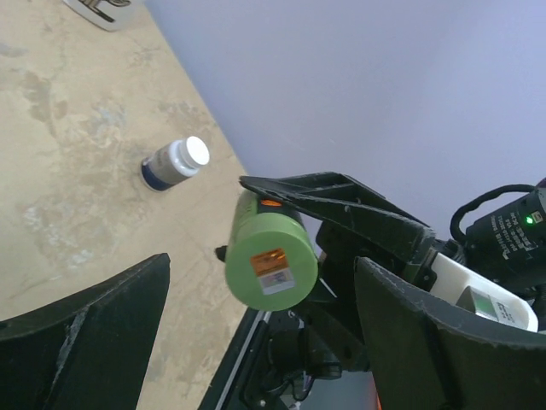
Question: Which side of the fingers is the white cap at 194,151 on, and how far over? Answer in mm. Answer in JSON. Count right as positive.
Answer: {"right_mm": -95}

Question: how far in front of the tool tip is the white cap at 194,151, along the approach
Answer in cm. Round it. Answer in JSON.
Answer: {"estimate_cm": 25}

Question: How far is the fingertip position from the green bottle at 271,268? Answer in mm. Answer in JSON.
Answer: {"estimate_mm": 28}

